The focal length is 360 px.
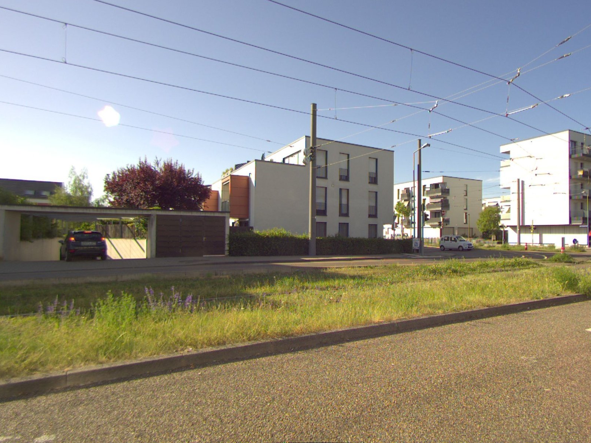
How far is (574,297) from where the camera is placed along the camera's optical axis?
7529 millimetres

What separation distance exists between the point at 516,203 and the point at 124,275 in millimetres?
61080

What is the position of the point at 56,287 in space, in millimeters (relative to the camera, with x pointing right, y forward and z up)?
(-5988, 9554, -1595)

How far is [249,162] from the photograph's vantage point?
2797 centimetres

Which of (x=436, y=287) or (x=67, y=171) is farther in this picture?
(x=67, y=171)

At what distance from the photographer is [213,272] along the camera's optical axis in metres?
12.9

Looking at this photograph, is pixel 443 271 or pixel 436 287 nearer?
pixel 436 287

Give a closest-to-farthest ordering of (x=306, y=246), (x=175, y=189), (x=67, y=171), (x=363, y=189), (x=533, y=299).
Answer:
(x=533, y=299) < (x=306, y=246) < (x=175, y=189) < (x=363, y=189) < (x=67, y=171)

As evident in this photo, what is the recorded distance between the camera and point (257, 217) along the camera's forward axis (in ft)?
89.1

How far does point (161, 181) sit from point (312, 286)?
2117 cm

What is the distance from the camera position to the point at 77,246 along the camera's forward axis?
17407 millimetres

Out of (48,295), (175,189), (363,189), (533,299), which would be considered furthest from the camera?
(363,189)

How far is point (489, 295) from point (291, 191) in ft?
73.2

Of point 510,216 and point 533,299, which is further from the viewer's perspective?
point 510,216

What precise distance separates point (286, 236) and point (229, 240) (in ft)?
12.5

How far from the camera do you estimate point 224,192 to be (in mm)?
30145

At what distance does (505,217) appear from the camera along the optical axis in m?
59.0

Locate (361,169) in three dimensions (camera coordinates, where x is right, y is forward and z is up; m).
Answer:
(5.83, 31.86, 4.40)

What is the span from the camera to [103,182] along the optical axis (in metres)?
32.7

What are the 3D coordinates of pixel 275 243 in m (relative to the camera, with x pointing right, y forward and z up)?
(-1.27, 23.46, -1.35)

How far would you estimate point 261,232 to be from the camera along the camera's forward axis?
918 inches

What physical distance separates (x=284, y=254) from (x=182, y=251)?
19.3 ft

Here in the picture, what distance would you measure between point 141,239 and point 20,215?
6.93 meters
